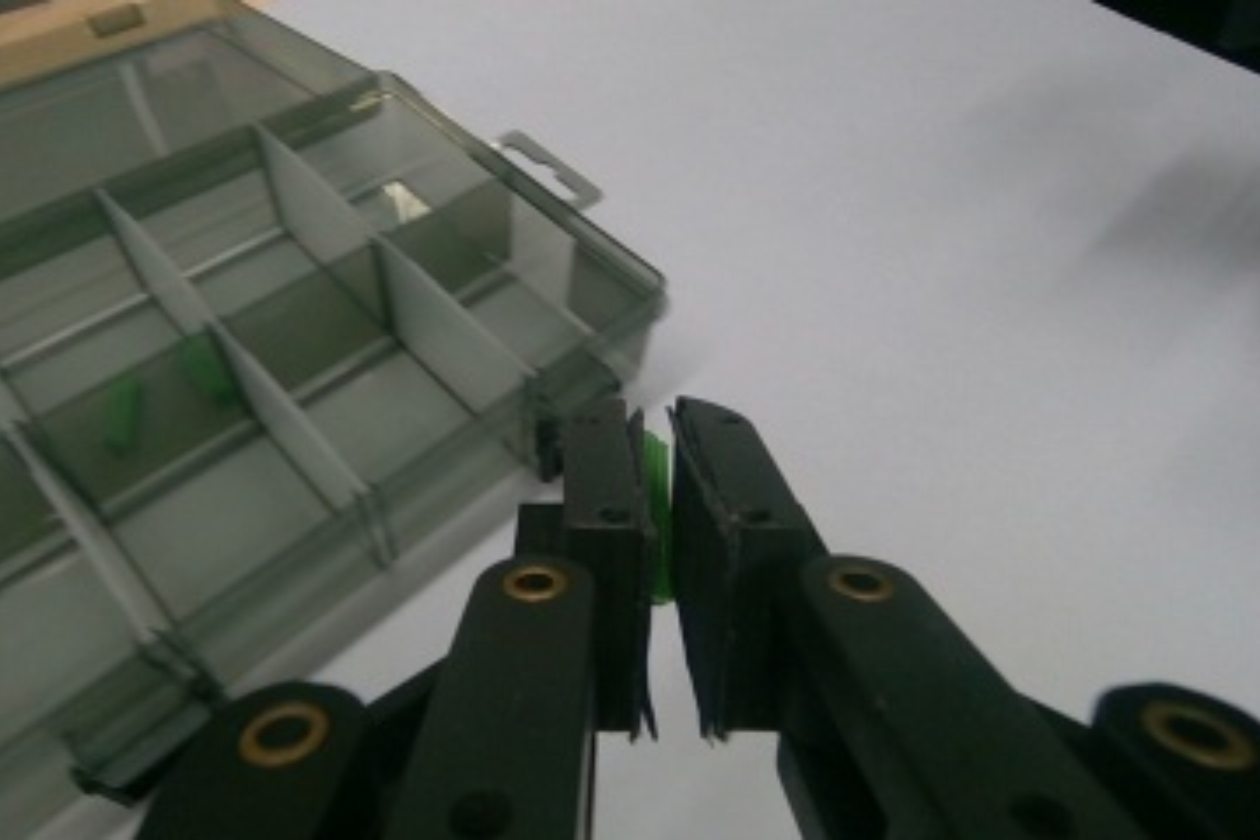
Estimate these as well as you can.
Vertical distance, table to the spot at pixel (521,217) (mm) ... 27
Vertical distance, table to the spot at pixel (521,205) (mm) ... 31
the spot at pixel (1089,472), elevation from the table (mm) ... 0
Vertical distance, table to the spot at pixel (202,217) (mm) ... 17
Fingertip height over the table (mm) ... 90
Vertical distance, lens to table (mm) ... 187
